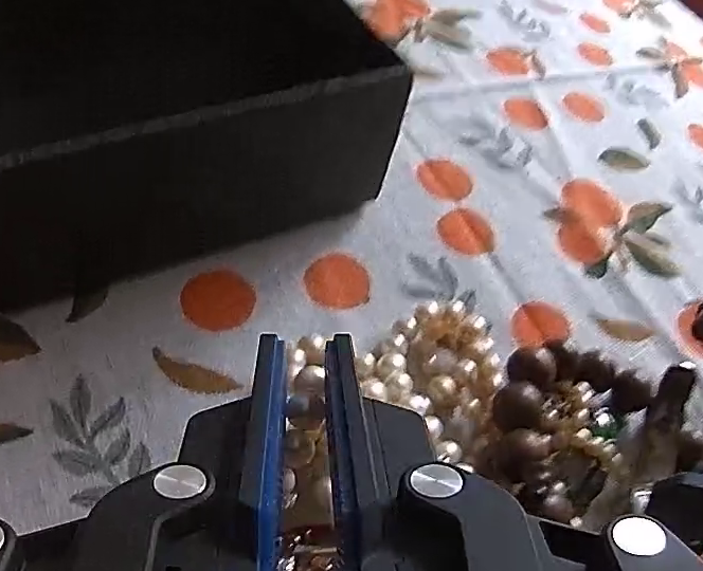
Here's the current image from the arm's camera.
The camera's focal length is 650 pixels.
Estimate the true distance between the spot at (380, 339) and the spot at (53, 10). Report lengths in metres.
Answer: 0.170 metres
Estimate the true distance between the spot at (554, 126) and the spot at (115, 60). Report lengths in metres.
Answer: 0.183 metres
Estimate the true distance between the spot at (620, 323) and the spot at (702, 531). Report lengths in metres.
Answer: 0.104 metres
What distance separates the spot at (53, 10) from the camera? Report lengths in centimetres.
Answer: 21.0 centimetres
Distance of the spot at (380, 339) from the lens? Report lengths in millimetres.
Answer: 187 millimetres
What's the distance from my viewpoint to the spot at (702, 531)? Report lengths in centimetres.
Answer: 11.2 centimetres
